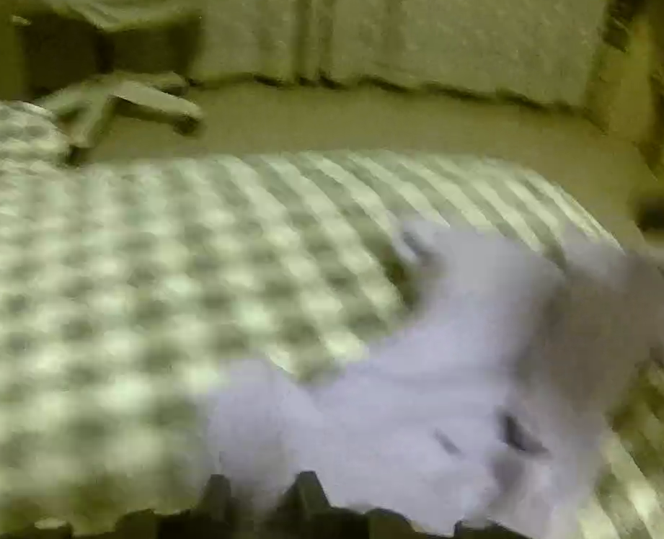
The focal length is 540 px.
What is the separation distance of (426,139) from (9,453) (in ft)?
5.123

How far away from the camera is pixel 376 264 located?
0.323m

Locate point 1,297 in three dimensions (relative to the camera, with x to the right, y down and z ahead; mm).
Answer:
(-185, 10, 264)

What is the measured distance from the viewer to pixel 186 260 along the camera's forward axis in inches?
12.03

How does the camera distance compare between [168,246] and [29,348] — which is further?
[168,246]

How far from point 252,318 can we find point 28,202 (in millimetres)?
213

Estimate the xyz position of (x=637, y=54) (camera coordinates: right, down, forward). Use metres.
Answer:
(1.232, -0.900, 1.787)

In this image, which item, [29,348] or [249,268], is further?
[249,268]

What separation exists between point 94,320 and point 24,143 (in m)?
0.378

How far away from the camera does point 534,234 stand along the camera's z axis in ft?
1.279

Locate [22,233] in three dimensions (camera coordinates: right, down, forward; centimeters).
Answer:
(-20.1, -3.0, 31.4)

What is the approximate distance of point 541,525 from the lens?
190mm

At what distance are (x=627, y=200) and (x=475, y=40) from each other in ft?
2.562

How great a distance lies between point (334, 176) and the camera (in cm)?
41.8

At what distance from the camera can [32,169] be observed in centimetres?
51.4

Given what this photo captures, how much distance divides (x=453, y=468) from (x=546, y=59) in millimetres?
2101

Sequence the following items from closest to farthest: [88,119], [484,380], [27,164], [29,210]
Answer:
[484,380] < [29,210] < [27,164] < [88,119]

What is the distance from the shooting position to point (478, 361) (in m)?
0.256

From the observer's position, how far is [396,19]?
5.705ft

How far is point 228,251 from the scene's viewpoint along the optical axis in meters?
0.317

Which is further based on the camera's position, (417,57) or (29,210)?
(417,57)

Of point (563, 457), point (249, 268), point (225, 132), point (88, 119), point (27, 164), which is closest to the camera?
point (563, 457)

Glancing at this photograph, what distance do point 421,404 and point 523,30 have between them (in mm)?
2003
